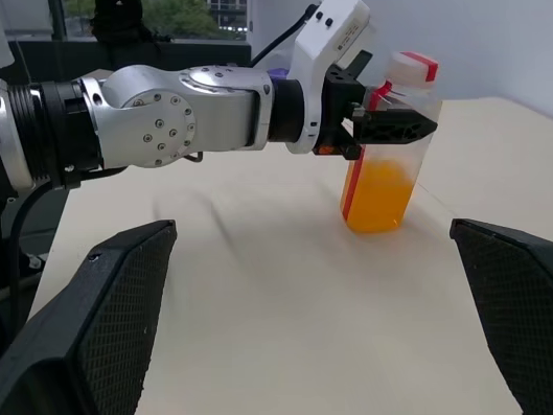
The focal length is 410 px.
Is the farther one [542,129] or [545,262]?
[542,129]

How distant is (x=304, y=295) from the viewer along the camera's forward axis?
318 millimetres

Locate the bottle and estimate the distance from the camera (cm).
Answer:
[388, 157], 33.9 cm

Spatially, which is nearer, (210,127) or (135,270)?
(135,270)

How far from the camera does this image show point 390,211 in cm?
38.0

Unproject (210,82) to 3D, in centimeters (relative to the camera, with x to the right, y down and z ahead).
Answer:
(-4.6, -8.8, 28.6)

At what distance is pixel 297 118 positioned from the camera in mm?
312

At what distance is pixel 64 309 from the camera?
62mm

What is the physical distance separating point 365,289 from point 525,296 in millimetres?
258

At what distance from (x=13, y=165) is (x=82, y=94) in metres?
0.059

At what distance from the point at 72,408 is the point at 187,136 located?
0.240 metres

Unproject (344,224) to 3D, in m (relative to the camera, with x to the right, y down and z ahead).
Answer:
(0.067, 0.017, 0.406)

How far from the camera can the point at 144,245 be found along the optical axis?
83 mm

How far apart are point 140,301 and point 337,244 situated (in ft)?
1.018

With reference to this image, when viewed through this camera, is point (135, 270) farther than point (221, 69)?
No

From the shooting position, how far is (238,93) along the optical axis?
290 mm

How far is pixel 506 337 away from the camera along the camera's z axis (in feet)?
0.268

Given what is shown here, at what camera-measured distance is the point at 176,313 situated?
0.292 meters
